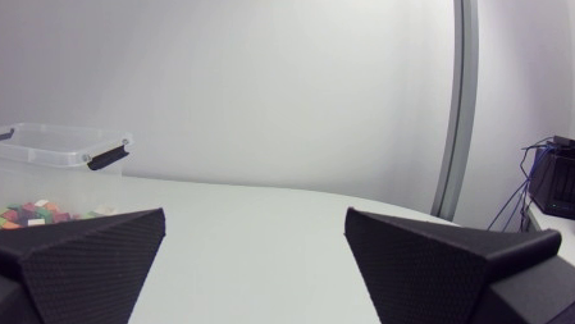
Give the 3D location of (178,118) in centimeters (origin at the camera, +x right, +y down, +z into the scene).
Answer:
(-29.5, -11.7, 74.7)

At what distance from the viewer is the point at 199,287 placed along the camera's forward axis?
352mm

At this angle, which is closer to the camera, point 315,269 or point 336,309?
point 336,309

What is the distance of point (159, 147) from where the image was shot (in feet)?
2.483

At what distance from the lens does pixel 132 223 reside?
0.243 feet

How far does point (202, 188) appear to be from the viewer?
0.730m

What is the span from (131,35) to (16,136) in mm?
433

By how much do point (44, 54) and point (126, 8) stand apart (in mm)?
314

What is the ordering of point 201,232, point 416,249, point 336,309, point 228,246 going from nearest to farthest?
point 416,249 < point 336,309 < point 228,246 < point 201,232

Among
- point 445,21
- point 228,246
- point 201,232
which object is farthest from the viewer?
point 445,21

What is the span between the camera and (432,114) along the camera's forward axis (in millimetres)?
882

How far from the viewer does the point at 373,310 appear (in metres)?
0.338

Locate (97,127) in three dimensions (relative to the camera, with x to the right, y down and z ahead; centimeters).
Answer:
(-54.3, -9.3, 70.8)

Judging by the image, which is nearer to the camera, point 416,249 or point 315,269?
point 416,249

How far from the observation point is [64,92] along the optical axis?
2.166 ft

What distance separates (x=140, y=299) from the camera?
0.988ft

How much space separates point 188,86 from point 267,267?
52.9cm

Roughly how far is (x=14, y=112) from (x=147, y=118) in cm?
51.5

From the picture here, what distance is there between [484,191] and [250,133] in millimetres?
976

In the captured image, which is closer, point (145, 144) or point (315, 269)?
point (315, 269)

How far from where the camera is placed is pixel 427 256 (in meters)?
0.062

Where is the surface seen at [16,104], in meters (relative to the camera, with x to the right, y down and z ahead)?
(-0.877, -0.171, 0.625)

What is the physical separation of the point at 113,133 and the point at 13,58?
67.9cm
